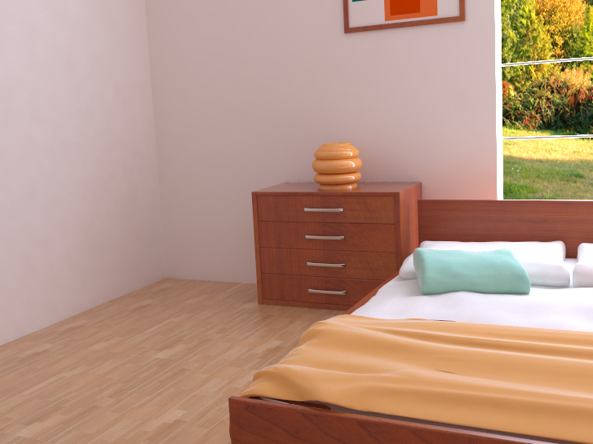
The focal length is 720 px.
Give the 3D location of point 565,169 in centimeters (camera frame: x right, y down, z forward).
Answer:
(203, -40, 555)

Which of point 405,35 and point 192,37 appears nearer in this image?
point 405,35

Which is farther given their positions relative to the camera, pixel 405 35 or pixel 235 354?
pixel 405 35

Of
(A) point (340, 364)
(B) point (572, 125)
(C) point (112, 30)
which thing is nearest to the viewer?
(A) point (340, 364)

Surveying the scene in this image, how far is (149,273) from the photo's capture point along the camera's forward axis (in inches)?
178

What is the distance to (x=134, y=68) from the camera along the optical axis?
171 inches

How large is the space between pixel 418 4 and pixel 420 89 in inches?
17.1

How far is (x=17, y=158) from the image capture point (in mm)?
3500

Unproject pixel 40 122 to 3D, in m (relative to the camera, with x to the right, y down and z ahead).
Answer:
(-1.31, -0.51, 3.63)

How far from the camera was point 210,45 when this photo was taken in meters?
4.28

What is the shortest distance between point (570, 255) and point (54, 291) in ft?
8.44

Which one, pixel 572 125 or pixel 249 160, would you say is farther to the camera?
pixel 572 125

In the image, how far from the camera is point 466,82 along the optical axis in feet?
12.2

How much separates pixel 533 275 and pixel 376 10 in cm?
169

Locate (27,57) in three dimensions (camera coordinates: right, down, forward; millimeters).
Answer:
(-1345, -824, 3542)

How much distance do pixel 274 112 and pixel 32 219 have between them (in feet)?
4.85

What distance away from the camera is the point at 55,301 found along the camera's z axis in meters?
3.77

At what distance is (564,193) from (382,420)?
429cm

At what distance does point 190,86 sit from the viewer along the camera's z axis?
14.4 feet

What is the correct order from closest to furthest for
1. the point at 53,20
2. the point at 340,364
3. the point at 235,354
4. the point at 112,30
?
the point at 340,364 < the point at 235,354 < the point at 53,20 < the point at 112,30

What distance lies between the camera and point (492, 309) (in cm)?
256

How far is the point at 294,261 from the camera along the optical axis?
3834mm

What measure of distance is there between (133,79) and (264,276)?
1.48m
